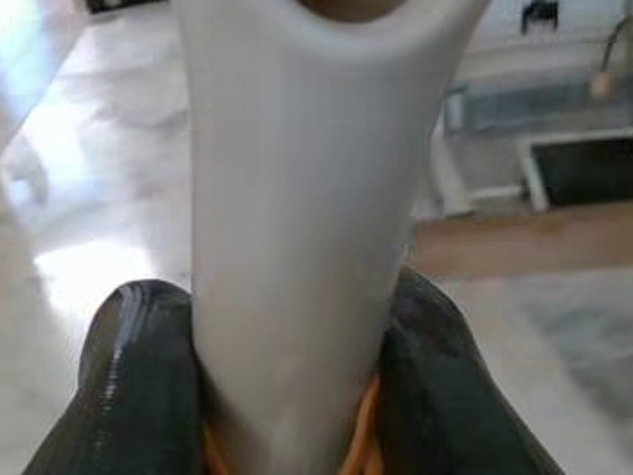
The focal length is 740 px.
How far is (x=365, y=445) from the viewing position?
0.258ft

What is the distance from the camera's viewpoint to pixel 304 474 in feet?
0.258

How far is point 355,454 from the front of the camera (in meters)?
0.078

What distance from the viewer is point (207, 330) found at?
73mm

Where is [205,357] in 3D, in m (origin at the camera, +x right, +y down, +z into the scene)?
(-0.012, 0.012, 0.075)

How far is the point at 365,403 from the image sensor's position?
79 millimetres

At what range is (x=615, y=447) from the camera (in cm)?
101.2

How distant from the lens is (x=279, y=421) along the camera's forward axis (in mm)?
74

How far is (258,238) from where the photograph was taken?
0.065 metres

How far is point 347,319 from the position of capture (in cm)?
7.1
